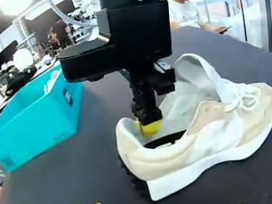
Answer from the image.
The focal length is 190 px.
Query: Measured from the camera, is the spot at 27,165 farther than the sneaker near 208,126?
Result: Yes
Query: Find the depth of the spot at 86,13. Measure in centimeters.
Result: 324.3 centimeters.
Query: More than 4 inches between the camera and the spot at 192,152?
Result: Yes
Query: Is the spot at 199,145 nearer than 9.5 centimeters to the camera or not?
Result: No
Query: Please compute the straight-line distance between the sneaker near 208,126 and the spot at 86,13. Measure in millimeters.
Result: Roughly 3647 millimeters.
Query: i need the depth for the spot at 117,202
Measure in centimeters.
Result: It's roughly 27.3 centimeters from the lens.
